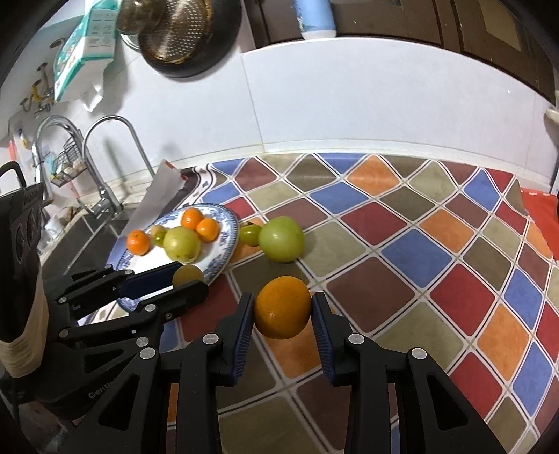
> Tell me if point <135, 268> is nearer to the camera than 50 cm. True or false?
True
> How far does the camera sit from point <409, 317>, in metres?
Point <409, 317> sits about 0.17 m away.
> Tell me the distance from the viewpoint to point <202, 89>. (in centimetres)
Maybe 32 cm.
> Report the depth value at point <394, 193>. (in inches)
That's 12 in.
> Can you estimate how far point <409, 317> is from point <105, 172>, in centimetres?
It comes to 91 cm.
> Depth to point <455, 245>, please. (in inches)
Close to 8 in.
